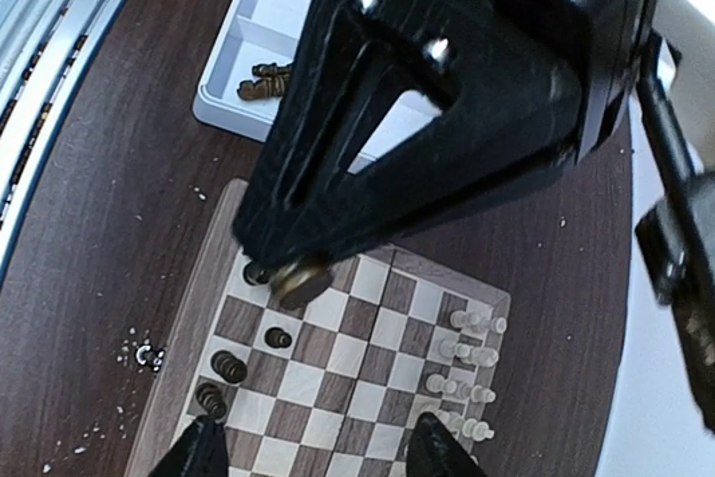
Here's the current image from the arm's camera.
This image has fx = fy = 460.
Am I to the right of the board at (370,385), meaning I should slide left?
No.
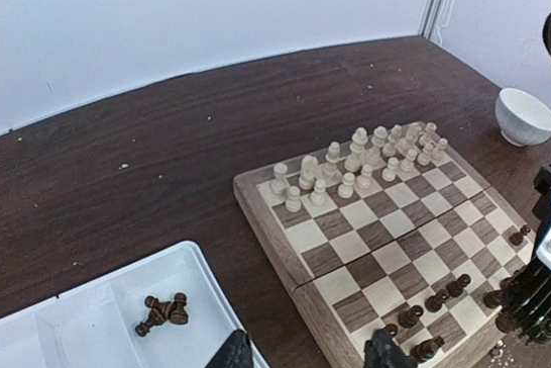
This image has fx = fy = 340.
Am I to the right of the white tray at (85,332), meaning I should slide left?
Yes.
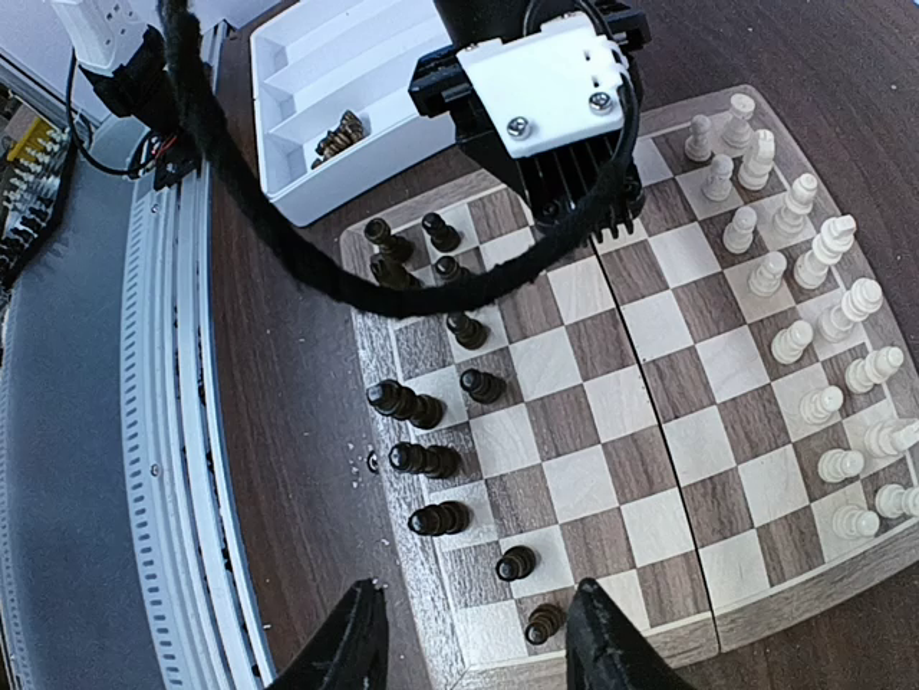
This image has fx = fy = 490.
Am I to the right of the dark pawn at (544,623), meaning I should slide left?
No.
